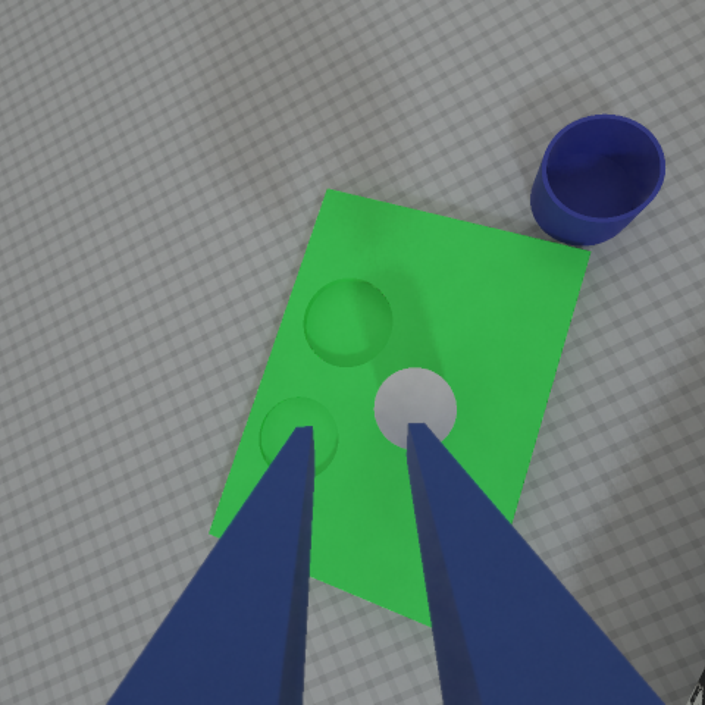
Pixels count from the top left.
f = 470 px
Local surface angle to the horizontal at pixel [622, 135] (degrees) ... 89
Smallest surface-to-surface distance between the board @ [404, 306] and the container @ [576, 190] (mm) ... 4
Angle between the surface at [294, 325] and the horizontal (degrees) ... 0
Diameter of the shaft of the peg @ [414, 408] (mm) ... 31
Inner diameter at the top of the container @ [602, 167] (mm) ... 46
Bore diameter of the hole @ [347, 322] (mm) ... 45
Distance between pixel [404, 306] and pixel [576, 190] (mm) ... 102
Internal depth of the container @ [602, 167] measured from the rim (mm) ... 27
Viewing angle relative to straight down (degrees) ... 13
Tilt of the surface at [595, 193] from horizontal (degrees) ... 0
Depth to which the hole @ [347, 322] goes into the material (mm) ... 6
